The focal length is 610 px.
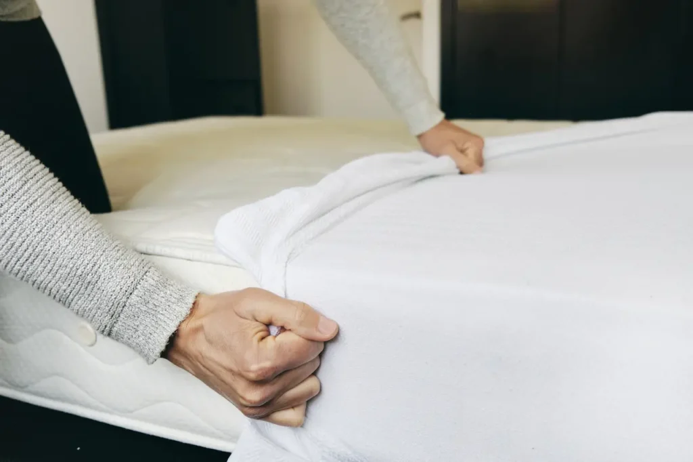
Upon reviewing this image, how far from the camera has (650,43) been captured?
103 inches

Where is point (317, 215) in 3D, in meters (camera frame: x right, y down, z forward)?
(-0.03, -0.01, 0.57)

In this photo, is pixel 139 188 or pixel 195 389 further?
pixel 139 188

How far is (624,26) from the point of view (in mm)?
2627

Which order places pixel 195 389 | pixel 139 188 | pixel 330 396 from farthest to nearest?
1. pixel 139 188
2. pixel 195 389
3. pixel 330 396

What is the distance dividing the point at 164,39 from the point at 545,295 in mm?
2512

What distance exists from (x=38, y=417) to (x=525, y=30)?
103 inches

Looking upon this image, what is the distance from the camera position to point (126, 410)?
25.7 inches

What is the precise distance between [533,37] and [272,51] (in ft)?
4.71

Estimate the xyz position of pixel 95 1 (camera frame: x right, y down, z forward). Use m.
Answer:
(-1.06, -0.97, 2.56)

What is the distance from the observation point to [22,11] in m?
0.74

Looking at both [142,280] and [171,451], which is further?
[171,451]

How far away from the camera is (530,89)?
2803 millimetres

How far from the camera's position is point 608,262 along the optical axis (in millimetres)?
452

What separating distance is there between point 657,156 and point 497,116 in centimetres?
214

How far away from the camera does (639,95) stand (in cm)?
266

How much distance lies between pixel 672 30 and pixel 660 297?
8.61 ft

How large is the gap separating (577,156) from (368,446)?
563 mm

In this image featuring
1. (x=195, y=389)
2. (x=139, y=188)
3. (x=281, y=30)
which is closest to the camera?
(x=195, y=389)

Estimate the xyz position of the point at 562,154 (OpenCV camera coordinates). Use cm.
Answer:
(32, -11, 90)

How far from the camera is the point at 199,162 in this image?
1.08m

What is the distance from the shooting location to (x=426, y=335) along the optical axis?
1.52 ft

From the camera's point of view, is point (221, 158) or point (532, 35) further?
point (532, 35)
